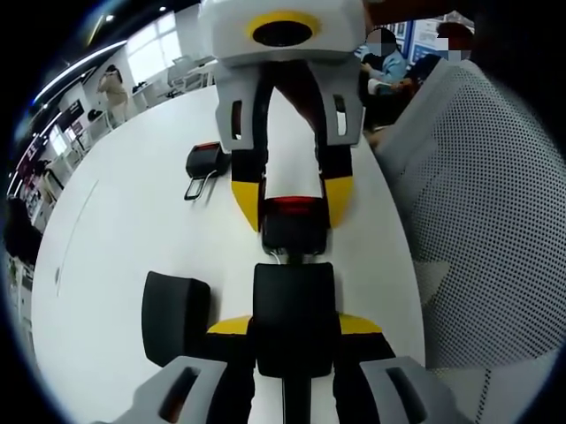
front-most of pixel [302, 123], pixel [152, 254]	pixel [152, 254]
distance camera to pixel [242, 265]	15.2 centimeters
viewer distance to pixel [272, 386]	9.9 centimeters
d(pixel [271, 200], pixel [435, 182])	17.1 centimeters
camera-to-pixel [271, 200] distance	15.5 centimeters
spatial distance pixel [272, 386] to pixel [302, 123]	32.6 centimeters
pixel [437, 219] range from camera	15.2 centimeters
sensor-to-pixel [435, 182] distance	15.3 centimeters
